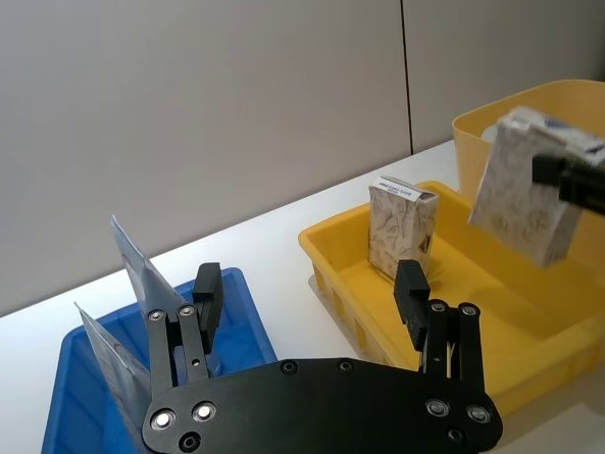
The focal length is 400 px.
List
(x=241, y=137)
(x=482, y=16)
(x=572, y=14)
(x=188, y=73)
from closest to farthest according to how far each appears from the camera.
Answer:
(x=188, y=73), (x=241, y=137), (x=482, y=16), (x=572, y=14)

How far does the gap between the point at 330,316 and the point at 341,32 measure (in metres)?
0.383

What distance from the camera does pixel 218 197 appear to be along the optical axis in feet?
1.886

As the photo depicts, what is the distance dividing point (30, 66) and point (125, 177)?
15.1 cm

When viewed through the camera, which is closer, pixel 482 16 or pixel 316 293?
pixel 316 293

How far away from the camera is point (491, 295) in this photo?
1.262 ft

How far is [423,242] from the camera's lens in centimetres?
38.1

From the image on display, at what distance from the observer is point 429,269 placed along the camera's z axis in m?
0.427

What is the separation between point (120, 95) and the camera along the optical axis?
1.491 ft

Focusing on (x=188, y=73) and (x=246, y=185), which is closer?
(x=188, y=73)

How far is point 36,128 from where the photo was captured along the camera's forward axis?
16.85 inches

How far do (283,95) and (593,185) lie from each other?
42.2cm

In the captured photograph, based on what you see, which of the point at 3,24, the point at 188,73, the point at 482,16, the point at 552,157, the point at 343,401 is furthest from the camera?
the point at 482,16

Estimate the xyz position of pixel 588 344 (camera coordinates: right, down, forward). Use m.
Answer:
(0.187, 0.077, 0.263)

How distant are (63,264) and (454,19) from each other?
2.140 ft

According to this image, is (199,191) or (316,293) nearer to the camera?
(316,293)

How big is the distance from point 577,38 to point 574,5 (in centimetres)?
6.4

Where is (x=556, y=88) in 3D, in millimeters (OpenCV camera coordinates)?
(314, -172, 498)

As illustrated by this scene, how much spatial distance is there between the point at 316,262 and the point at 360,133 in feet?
1.047

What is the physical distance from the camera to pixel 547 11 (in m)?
0.688

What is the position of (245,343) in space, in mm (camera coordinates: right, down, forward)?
(-60, 121, 417)

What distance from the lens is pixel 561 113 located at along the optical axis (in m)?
0.512

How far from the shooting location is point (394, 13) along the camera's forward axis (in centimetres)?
57.5
